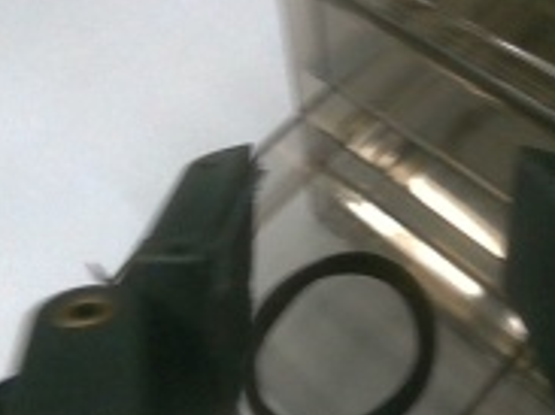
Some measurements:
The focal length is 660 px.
Prompt: Using depth, how far is the spot at pixel (43, 322) from the spot at pixel (13, 146)? [inches] No need to be exact.
Response: 8

Prompt: Let me know the depth of the spot at pixel (441, 146). [inches] No need to be exact.
Response: 6

Prompt: Depth of the spot at pixel (43, 322) from the viewer? [inches] No need to be exact.
Response: 3

Prompt: Along the camera's depth axis, how much farther is the spot at pixel (13, 146) than the spot at pixel (304, 56)? [inches] No need to be exact.
Response: 4

Prompt: Quick one: the spot at pixel (471, 89) or the spot at pixel (380, 162), which is farther out from the camera?
Response: spot at pixel (380, 162)

Prompt: Determine the distance from the spot at pixel (456, 216) to the spot at pixel (304, 56). [inches] No need to be exact.
Response: 2

